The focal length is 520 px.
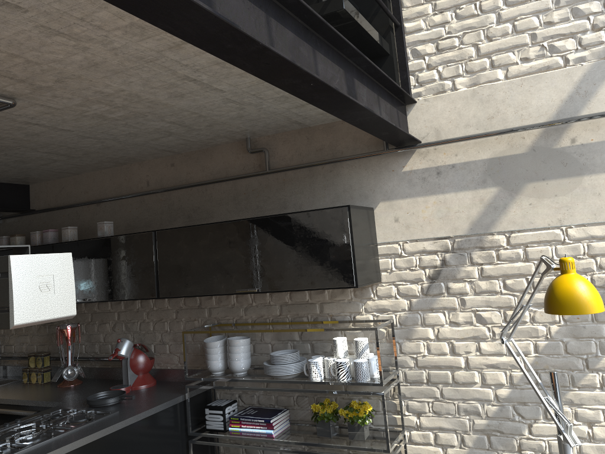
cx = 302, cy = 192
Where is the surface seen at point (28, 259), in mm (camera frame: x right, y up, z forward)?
(-459, -112, 876)

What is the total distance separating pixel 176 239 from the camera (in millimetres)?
3151

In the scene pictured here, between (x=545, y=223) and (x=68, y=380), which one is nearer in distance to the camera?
(x=545, y=223)

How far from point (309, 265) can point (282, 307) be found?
61 centimetres

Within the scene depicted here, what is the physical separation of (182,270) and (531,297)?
1.92 m

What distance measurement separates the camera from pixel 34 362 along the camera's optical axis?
3.92 metres

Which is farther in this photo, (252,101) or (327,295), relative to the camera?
(327,295)

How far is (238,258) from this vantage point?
9.66ft

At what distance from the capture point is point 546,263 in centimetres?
204

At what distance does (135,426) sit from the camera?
2800 millimetres

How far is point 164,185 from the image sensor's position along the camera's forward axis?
3713mm

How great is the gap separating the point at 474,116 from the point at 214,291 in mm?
1739

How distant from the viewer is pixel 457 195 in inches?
110

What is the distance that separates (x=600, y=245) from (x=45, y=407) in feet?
11.0

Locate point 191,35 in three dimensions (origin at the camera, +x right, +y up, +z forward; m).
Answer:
(-0.27, 0.39, 1.28)

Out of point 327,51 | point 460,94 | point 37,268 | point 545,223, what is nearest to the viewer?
point 37,268

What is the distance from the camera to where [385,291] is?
2945mm

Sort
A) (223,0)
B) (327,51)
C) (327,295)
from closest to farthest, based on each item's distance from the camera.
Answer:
(223,0) < (327,51) < (327,295)

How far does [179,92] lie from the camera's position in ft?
7.78

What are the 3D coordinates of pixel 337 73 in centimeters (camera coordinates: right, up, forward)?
(14, 46, 204)

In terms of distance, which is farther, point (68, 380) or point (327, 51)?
point (68, 380)

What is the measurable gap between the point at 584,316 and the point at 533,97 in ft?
3.62

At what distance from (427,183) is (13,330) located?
3.62 meters
